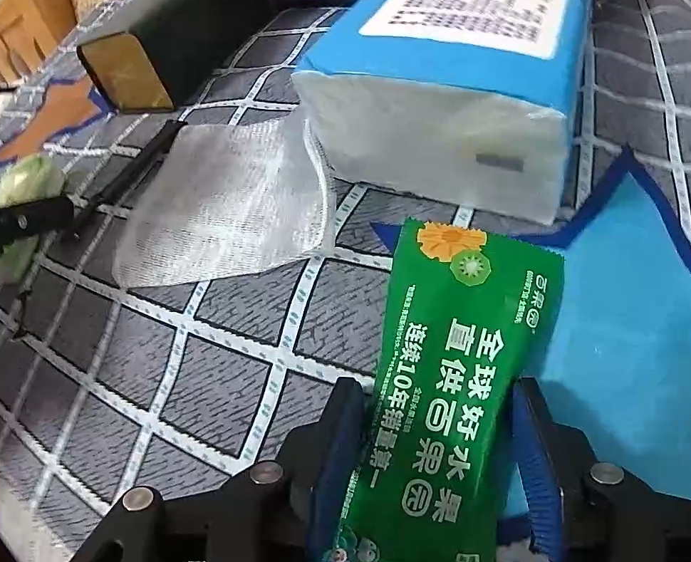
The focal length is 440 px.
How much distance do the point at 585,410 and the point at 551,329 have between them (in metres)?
0.03

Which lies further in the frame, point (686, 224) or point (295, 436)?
point (686, 224)

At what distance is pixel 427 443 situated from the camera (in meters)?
0.11

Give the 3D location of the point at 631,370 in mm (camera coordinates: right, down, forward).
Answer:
(81, 27, 105)

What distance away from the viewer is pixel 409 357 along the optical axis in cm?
12.0

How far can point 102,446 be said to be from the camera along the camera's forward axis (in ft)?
0.47

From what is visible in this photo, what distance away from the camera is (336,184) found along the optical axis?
0.563ft

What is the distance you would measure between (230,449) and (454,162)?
11.7 centimetres

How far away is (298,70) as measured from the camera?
13.1 cm

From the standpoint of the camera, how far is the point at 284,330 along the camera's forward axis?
0.14m

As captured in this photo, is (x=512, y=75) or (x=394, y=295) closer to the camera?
(x=512, y=75)

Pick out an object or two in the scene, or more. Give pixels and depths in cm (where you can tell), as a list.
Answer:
- blue tissue pack (456, 56): 11.4 cm
- dark green wet-wipe packet (456, 405): 11.2 cm
- clear mesh pouch (229, 214)

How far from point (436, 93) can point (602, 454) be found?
0.11 meters

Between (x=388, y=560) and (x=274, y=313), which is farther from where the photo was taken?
(x=274, y=313)

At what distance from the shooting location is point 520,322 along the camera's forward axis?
0.12 m

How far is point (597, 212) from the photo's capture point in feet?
0.45

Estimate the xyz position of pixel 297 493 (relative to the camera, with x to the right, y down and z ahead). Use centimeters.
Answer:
(-1.0, 3.9, 7.4)

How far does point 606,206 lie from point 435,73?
3.18 inches
